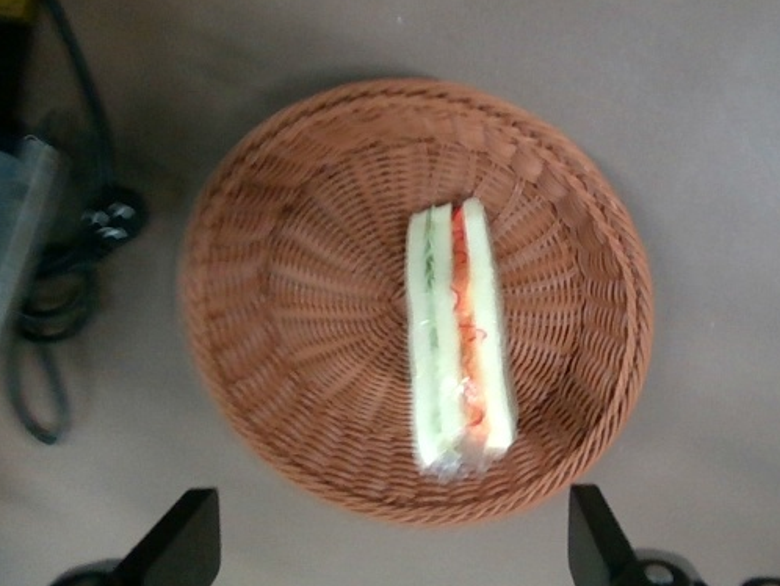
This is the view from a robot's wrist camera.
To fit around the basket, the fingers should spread twenty-eight centimetres.
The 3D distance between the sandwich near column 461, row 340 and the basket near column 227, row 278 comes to seventeen centimetres.
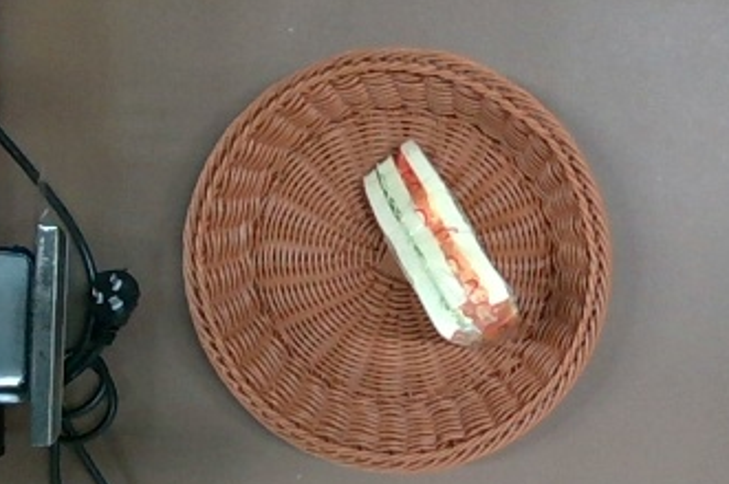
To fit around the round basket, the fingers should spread twenty-nine centimetres.
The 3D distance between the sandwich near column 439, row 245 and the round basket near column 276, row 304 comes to fifteen centimetres.
